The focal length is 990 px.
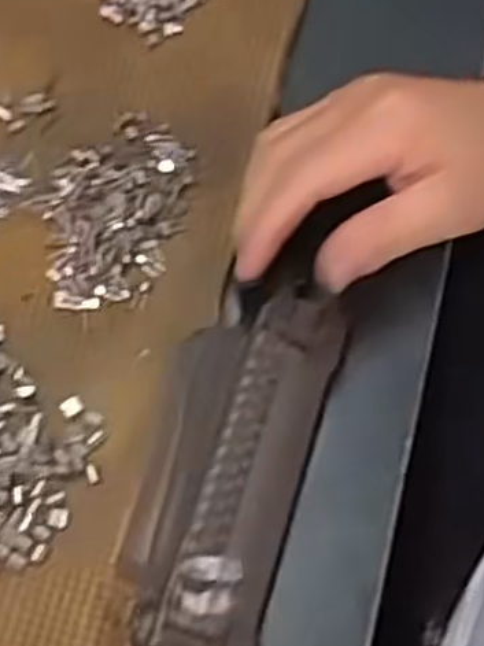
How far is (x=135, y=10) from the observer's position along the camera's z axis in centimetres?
45.4

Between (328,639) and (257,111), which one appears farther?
(257,111)

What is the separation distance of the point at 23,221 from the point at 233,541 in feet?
0.527

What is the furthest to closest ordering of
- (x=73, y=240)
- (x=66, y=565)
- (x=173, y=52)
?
(x=173, y=52)
(x=73, y=240)
(x=66, y=565)

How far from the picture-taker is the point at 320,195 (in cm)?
36.6

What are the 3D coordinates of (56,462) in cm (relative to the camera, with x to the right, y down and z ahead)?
(-6.9, 5.2, 36.8)

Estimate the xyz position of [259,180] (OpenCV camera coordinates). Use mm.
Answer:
(7, -55, 384)

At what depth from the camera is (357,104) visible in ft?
1.221

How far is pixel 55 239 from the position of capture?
40.5 centimetres

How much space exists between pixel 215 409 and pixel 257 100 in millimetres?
143

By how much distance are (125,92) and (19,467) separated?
0.567 ft

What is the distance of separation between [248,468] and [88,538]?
63 mm

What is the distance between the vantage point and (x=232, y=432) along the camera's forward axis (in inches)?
14.10

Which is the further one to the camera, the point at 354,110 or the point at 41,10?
the point at 41,10

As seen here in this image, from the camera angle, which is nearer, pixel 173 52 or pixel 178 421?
pixel 178 421

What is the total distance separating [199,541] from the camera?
344 mm

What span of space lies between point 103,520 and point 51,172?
152 mm

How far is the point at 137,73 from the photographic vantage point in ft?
1.441

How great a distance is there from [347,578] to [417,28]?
0.305 m

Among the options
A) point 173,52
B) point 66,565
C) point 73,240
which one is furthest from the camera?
point 173,52

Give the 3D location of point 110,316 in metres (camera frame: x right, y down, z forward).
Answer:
(-0.053, -0.003, 0.394)

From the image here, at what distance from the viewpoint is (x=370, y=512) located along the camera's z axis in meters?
0.373

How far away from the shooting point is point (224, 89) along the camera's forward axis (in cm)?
43.8
